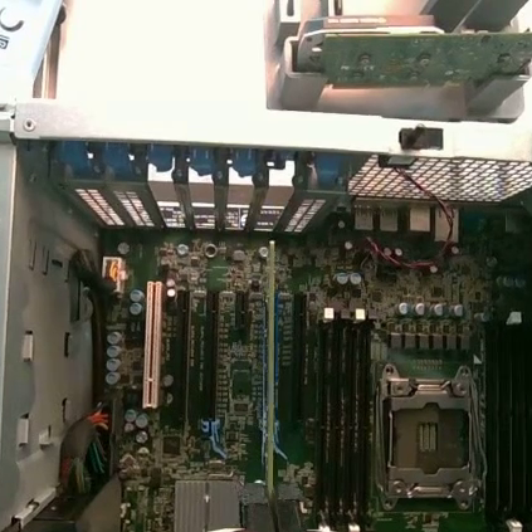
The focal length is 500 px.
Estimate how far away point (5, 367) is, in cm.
20.4
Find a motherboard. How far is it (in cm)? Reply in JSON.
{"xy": [375, 340], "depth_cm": 35.9}
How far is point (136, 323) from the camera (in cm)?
34.4
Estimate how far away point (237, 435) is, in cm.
34.9
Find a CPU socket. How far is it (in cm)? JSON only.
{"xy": [428, 426], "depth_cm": 35.5}
